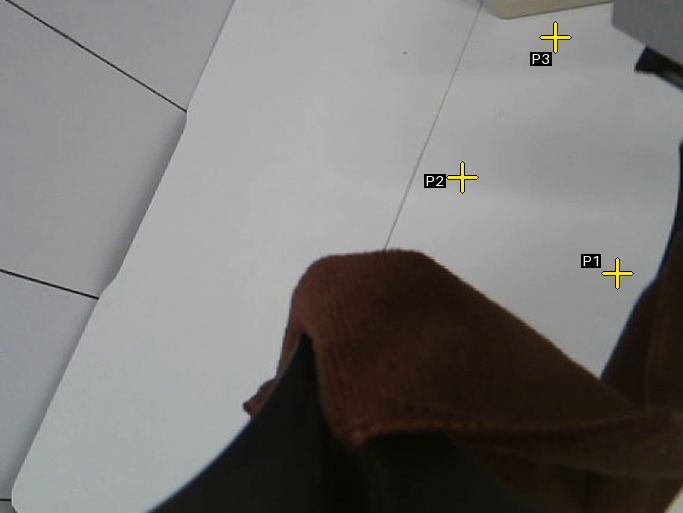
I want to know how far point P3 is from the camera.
The photo places point P3 at a depth of 65.8 centimetres.

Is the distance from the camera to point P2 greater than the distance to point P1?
Yes

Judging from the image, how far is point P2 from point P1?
The estimated distance from point P1 to point P2 is 20.5 centimetres.

